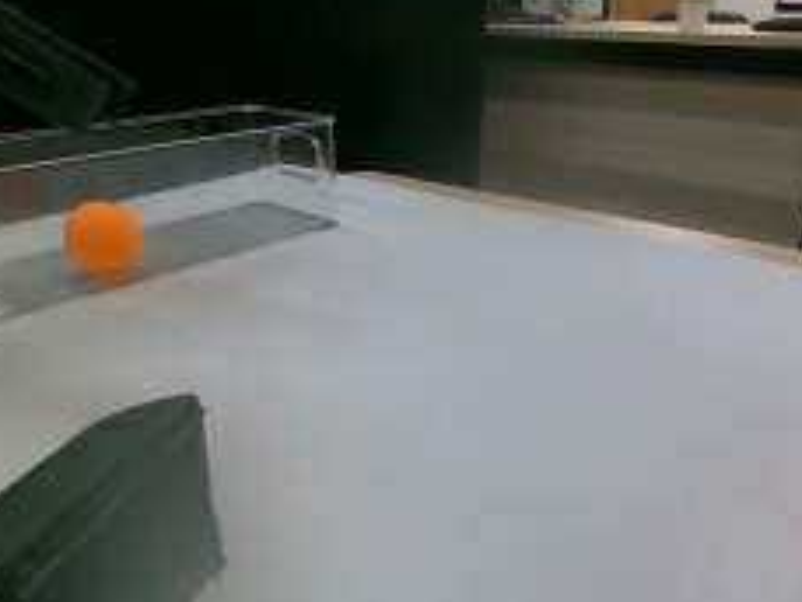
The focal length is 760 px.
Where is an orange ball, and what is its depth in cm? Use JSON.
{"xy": [103, 232], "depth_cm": 40.3}
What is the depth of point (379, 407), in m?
0.304
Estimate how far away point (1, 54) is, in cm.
27.1
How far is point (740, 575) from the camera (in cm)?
21.4
